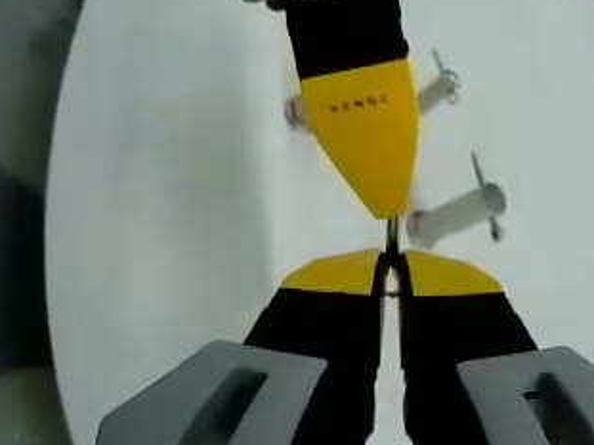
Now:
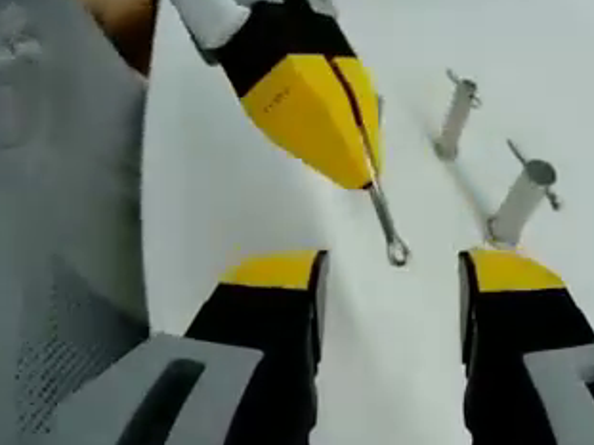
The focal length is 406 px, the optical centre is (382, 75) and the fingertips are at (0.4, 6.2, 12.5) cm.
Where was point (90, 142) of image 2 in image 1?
out of view
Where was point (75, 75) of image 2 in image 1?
out of view
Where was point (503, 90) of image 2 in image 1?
[478, 93]
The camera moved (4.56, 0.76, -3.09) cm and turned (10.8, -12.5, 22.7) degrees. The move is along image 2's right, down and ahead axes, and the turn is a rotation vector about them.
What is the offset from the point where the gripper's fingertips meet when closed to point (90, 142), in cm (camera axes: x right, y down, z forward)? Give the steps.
Same point in image 1: out of view, so can't triangulate
Estimated depth ~ 22.1 cm
Right of the camera ~ -19.9 cm
Down from the camera ~ 4.5 cm
Offset = (right, down, depth) - fingertips = (-19.9, 4.5, 22.1) - (0.4, 6.2, 12.5) = (-20.3, -1.7, 9.6) cm
Between the fingers? no
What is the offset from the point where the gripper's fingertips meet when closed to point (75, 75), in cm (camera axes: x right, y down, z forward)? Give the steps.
Same point in image 1: out of view, so can't triangulate
Estimated depth ~ 22.6 cm
Right of the camera ~ -21.7 cm
Down from the camera ~ 0.0 cm
Offset = (right, down, depth) - fingertips = (-21.7, 0.0, 22.6) - (0.4, 6.2, 12.5) = (-22.1, -6.2, 10.1) cm
Between the fingers? no
